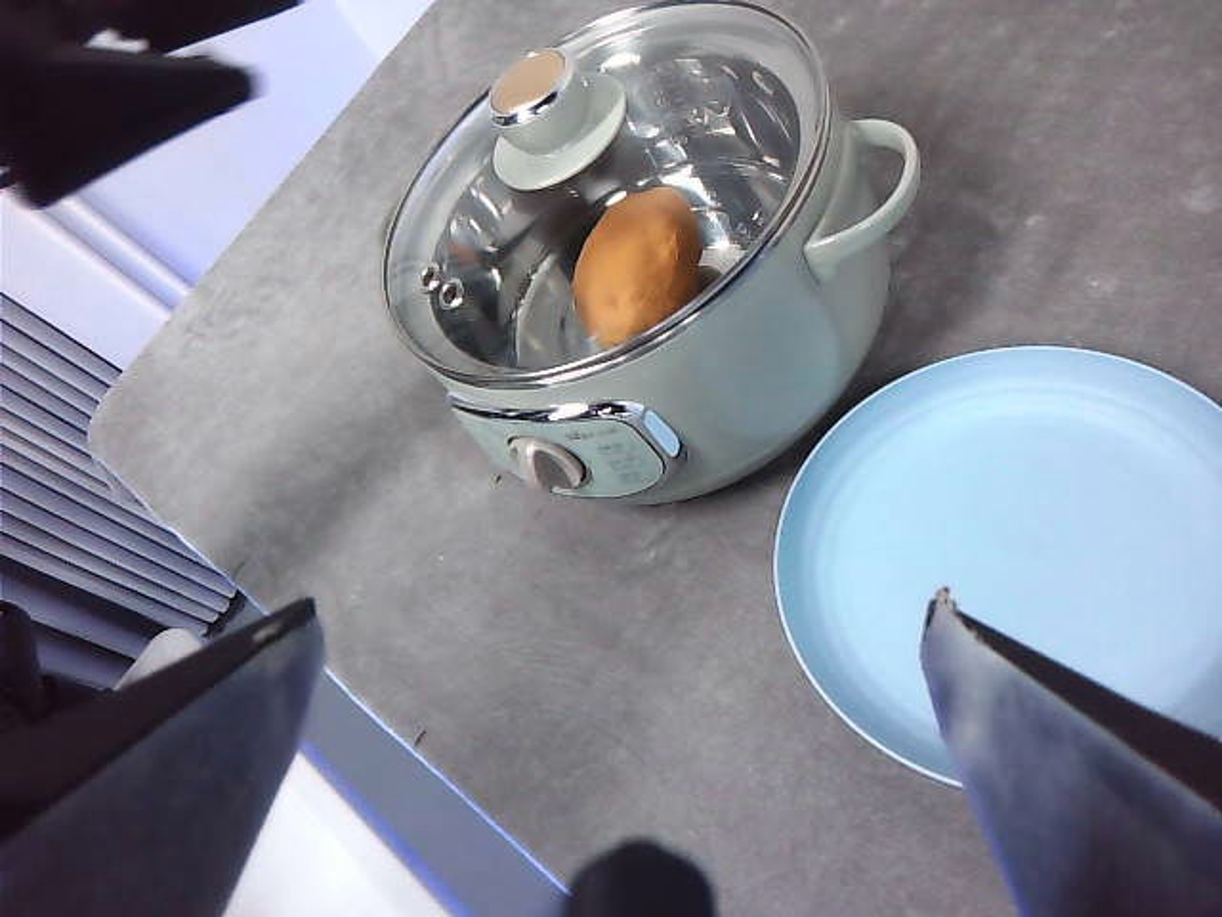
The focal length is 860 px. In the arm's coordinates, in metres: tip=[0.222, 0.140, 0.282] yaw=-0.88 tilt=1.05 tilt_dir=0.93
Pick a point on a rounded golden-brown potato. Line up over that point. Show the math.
Rounded golden-brown potato: pixel (634, 277)
Spot straight below the gripper: (886, 905)
Gap right in the image ≈ -0.062 m
Gap up in the image ≈ 0.268 m
Image right, in the arm's axes = (cos(yaw), sin(yaw)) = (cos(-0.88), sin(-0.88)) = (0.637, -0.771)
Image up, in the arm's axes = (-sin(yaw), cos(yaw)) = (0.771, 0.637)
Move = gap right × image right + gap up × image up = -0.062 × (0.637, -0.771) + 0.268 × (0.771, 0.637) = (0.167, 0.219) m
Goal = tip + move = (0.222, 0.140) + (0.167, 0.219) = (0.389, 0.359) m
Length of the move = √(0.167² + 0.219²) = 0.275 m
Lined up before the move (within 0.02 m)? 0.275 ≥ 0.02, so no
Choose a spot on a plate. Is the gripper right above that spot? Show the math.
Plate: pixel (1041, 482)
Spot straight below the gripper: (886, 905)
Gap right in the image ≈ 0.098 m
Gap up in the image ≈ 0.161 m
Image right, in the arm's axes = (cos(yaw), sin(yaw)) = (cos(-0.88), sin(-0.88)) = (0.637, -0.771)
Image up, in the arm's axes = (-sin(yaw), cos(yaw)) = (0.771, 0.637)
Move = gap right × image right + gap up × image up = 0.098 × (0.637, -0.771) + 0.161 × (0.771, 0.637) = (0.187, 0.027) m
Goal = tip + move = (0.222, 0.140) + (0.187, 0.027) = (0.409, 0.167) m
Length of the move = √(0.187² + 0.027²) = 0.189 m
Lined up (within 0.02 m)? 0.189 ≥ 0.02, so no
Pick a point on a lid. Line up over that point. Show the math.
Lid: pixel (697, 100)
Spot straight below the gripper: (886, 905)
Gap right in the image ≈ -0.018 m
Gap up in the image ≈ 0.365 m
Image right, in the arm's axes = (cos(yaw), sin(yaw)) = (cos(-0.88), sin(-0.88)) = (0.637, -0.771)
Image up, in the arm's axes = (-sin(yaw), cos(yaw)) = (0.771, 0.637)
Move = gap right × image right + gap up × image up = -0.018 × (0.637, -0.771) + 0.365 × (0.771, 0.637) = (0.270, 0.246) m
Goal = tip + move = (0.222, 0.140) + (0.270, 0.246) = (0.492, 0.386) m
Length of the move = √(0.270² + 0.246²) = 0.365 m
Lined up before the move (within 0.02 m)? 0.365 ≥ 0.02, so no
